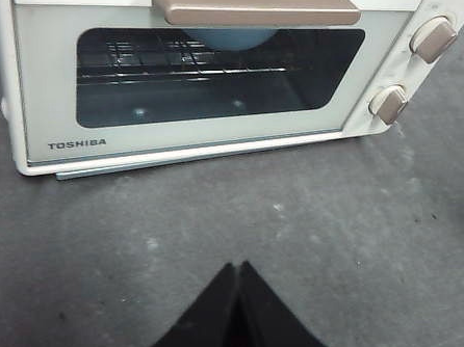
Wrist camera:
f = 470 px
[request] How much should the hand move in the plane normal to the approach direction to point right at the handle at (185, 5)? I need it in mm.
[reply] You'd move 30 mm left and 60 mm up.
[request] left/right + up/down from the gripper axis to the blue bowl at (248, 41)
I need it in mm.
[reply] Shift 6 mm right and 34 mm up.
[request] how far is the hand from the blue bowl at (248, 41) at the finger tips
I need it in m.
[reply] That's about 0.25 m.
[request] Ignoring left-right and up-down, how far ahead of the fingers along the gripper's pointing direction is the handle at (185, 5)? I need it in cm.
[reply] 17 cm ahead.
